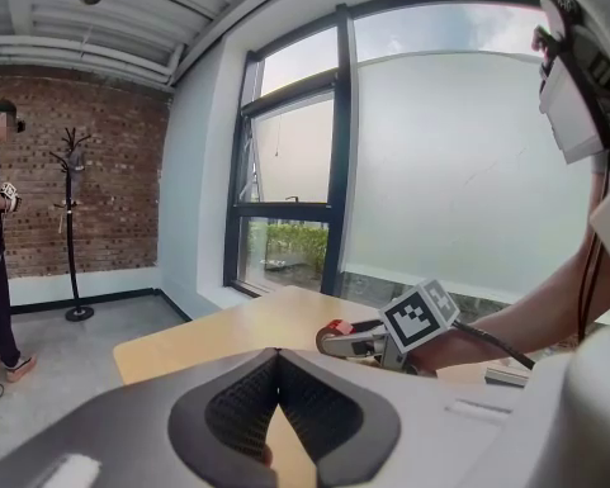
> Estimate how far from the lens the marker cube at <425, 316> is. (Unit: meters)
Roughly 0.21 meters.
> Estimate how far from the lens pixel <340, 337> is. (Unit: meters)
Roughly 0.29 meters.
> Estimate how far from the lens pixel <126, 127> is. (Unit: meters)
Roughly 1.36 meters.
